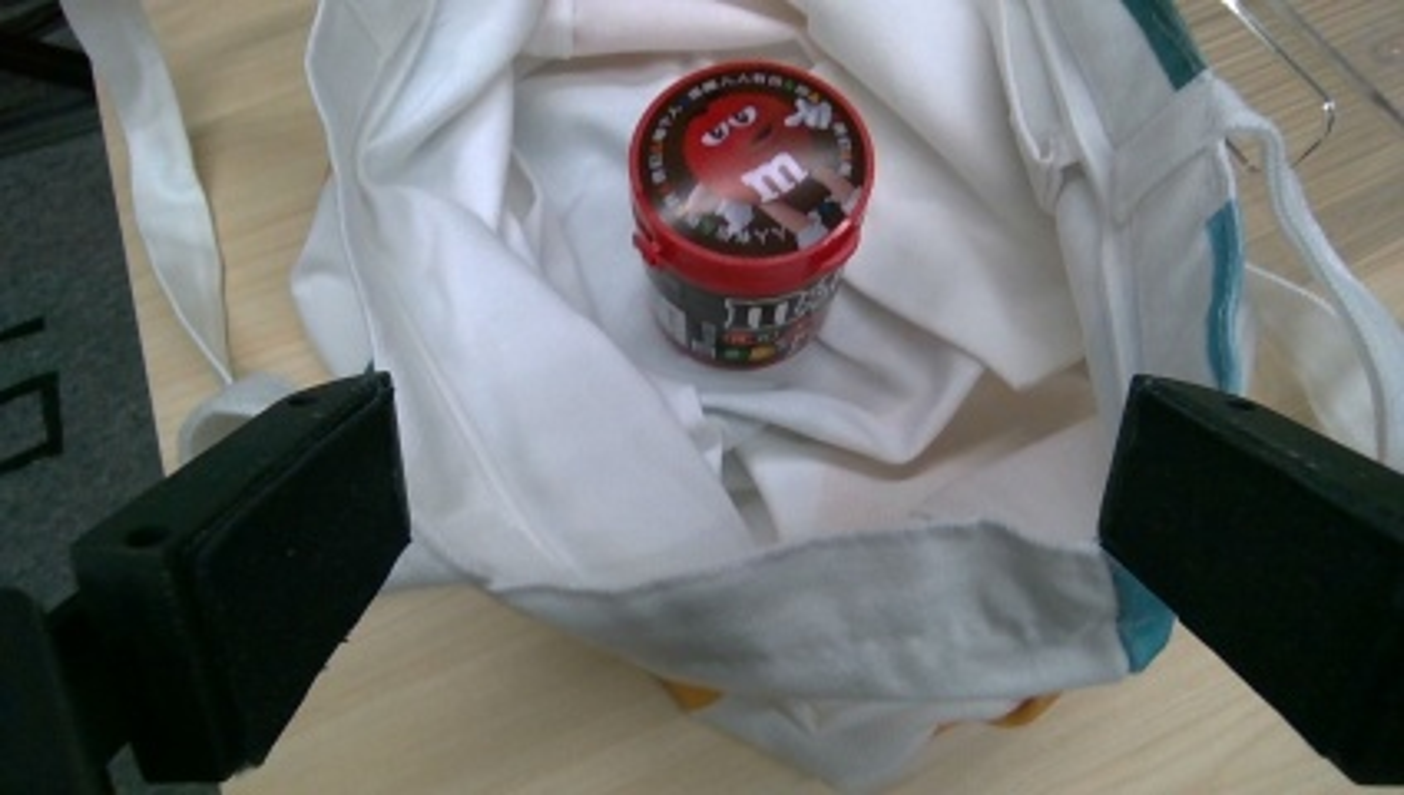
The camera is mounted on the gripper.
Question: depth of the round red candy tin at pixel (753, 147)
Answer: 185 mm

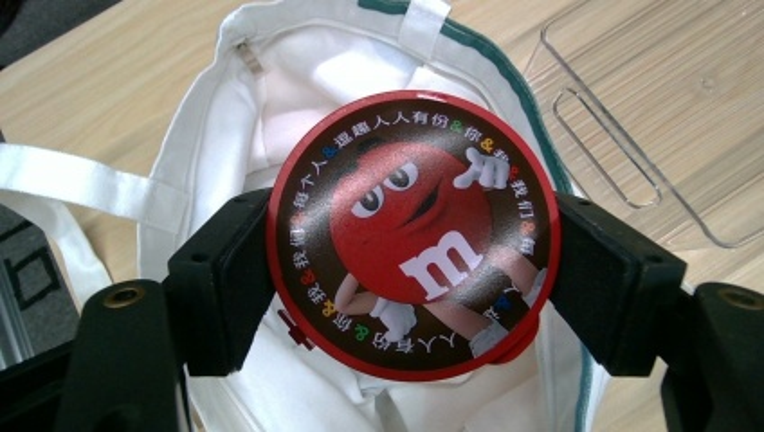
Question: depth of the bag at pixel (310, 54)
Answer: 271 mm

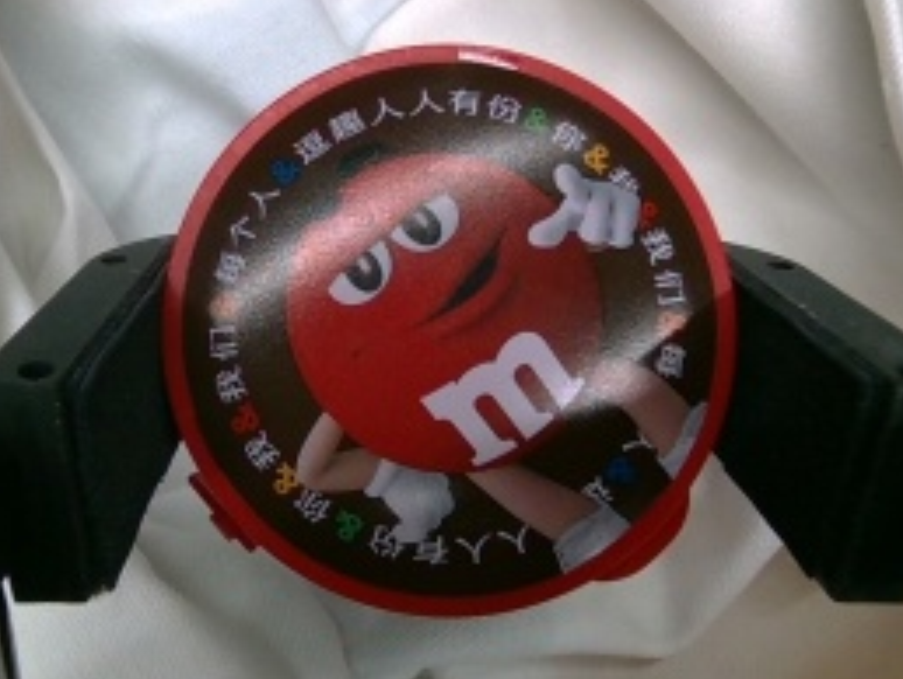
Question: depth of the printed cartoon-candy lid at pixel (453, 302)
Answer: 74 mm

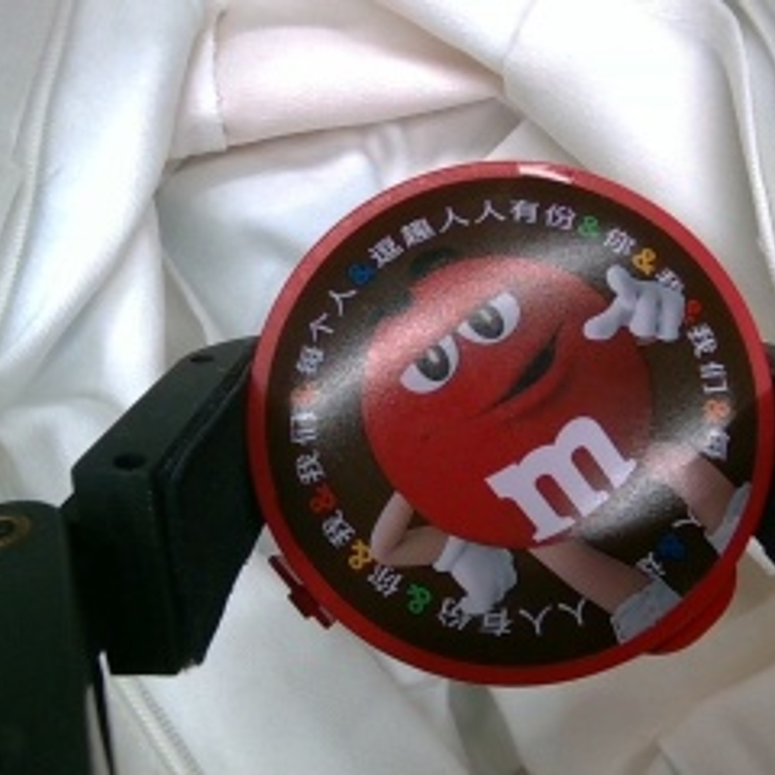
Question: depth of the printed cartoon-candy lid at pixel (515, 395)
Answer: 75 mm

